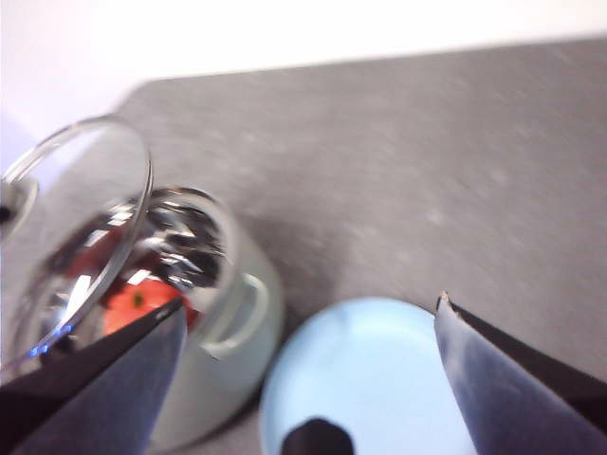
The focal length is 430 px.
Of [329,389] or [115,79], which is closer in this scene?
[329,389]

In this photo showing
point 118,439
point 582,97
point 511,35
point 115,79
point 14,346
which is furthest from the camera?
point 115,79

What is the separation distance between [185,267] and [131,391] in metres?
0.430

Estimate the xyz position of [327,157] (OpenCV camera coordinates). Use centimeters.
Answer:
(2.4, -10.0, 62.5)

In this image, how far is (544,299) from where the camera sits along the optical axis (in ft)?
1.293

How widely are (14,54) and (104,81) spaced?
0.252 m

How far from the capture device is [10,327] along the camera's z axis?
40.2 cm

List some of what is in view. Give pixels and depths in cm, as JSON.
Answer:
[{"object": "lid", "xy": [75, 228], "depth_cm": 46.2}, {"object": "pumpkin", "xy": [138, 302], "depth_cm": 41.7}, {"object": "grey worktop", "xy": [407, 161], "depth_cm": 56.5}, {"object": "blue plate", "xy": [366, 379], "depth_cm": 40.2}, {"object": "open steamer", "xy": [223, 313], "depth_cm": 35.5}]

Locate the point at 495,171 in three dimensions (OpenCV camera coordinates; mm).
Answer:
(217, -65, 506)

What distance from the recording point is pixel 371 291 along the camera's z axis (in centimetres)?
46.0

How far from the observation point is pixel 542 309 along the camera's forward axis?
389 millimetres

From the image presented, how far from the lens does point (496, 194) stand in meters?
0.485

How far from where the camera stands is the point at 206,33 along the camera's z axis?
2.786 ft

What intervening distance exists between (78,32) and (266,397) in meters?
0.957

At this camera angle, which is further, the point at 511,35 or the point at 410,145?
the point at 511,35

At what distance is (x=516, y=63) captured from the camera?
2.013 feet

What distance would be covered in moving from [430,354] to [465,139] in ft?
0.965

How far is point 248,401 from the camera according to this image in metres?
0.431
